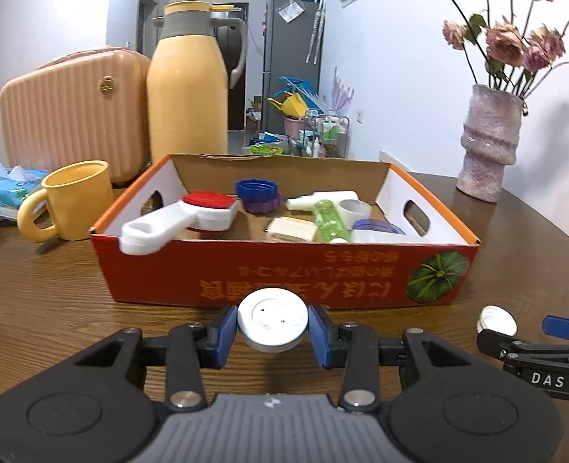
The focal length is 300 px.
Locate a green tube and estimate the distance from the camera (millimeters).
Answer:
(329, 220), 328 millimeters

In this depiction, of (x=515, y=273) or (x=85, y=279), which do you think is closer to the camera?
(x=85, y=279)

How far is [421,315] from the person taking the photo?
9.54 inches

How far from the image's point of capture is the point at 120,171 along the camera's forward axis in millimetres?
433

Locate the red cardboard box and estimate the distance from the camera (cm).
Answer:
(275, 276), 21.7 cm

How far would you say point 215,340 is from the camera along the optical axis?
0.097m

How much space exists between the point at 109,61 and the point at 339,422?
1.645ft

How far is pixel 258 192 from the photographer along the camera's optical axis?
361 mm

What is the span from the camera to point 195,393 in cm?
6.1

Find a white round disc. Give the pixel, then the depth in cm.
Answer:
(273, 320), 12.9 cm

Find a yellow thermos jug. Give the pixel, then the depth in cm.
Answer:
(188, 81), 39.2 cm

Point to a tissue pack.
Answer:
(4, 191)

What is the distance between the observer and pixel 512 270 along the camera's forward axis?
31.3cm

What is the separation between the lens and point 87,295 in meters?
0.230

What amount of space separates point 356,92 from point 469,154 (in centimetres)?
149.3

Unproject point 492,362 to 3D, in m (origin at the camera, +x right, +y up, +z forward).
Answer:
(0.180, -0.110, 0.190)

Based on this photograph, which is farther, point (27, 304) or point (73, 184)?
point (73, 184)

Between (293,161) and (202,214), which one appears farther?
(293,161)

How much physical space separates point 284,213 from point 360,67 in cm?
173.3

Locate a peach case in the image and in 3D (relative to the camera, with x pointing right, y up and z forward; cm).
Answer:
(72, 109), at (-34.0, 20.1, 36.2)

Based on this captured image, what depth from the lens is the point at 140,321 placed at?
8.44 inches

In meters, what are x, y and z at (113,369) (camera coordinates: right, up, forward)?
(-0.047, -0.038, 0.065)

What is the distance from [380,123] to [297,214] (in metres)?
1.338
